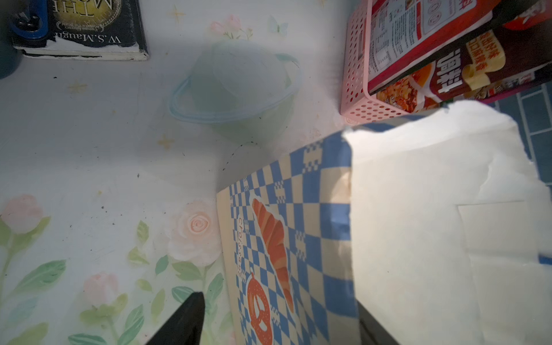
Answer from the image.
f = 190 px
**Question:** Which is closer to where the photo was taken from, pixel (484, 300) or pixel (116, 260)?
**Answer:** pixel (484, 300)

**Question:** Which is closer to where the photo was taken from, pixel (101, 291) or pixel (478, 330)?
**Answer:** pixel (478, 330)

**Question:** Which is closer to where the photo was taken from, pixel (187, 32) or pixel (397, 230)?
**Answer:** pixel (397, 230)

